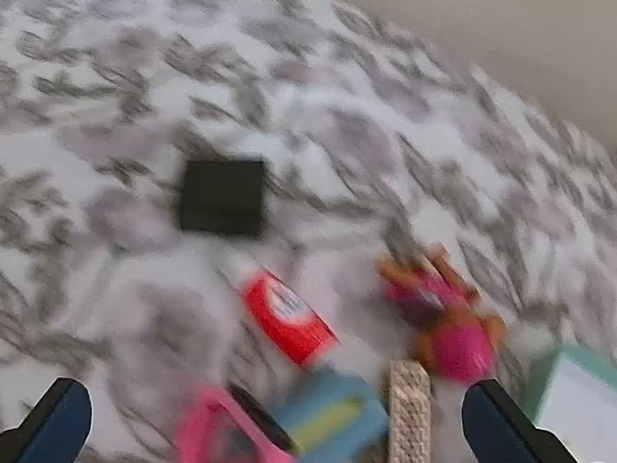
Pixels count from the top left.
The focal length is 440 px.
Please work out how wide the black cube is. [mm] Just the number.
51
